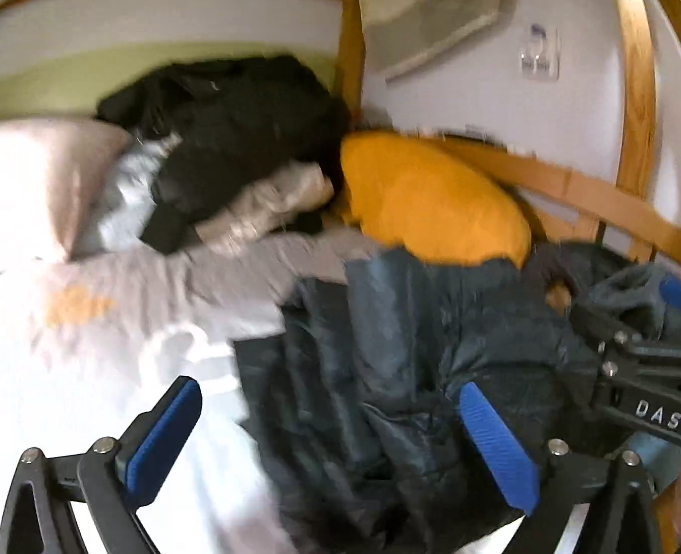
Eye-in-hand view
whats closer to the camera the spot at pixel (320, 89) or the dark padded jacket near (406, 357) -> the dark padded jacket near (406, 357)
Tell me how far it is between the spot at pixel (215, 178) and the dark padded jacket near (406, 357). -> 55.4 centimetres
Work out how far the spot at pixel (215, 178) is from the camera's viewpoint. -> 55.0 centimetres
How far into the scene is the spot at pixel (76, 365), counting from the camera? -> 24.3 centimetres
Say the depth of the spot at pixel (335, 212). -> 86.3 centimetres
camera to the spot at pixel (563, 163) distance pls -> 52.6 centimetres
